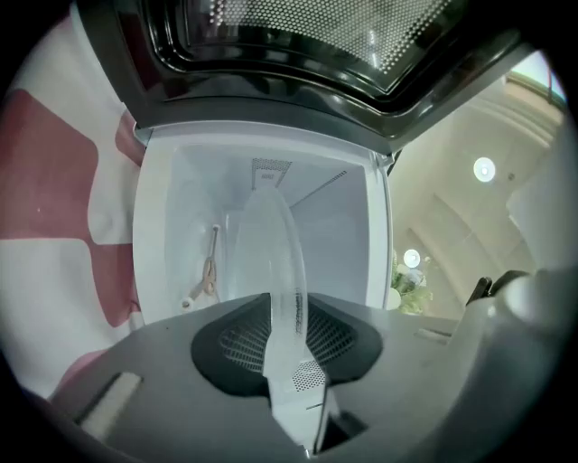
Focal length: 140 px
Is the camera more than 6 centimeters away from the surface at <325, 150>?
yep

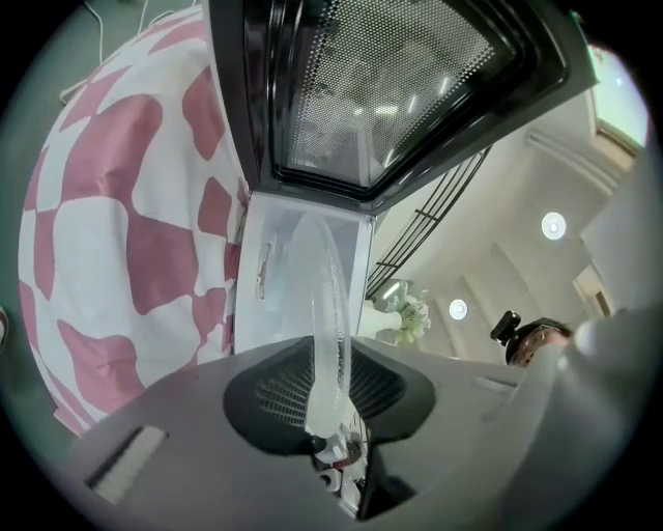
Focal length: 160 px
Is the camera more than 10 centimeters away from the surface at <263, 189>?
yep

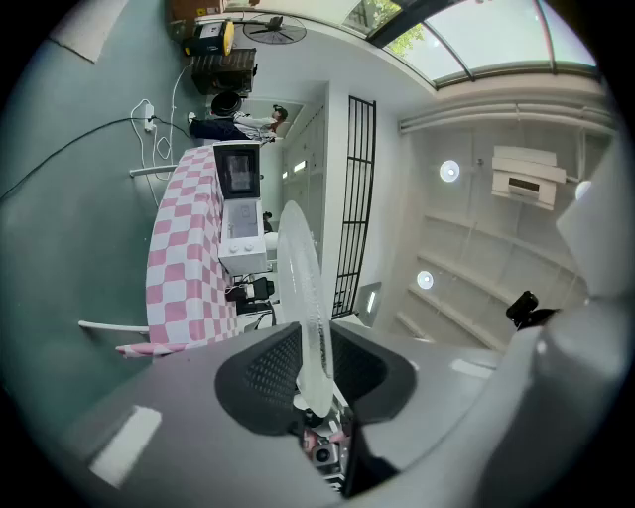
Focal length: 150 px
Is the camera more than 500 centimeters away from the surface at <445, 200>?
nope

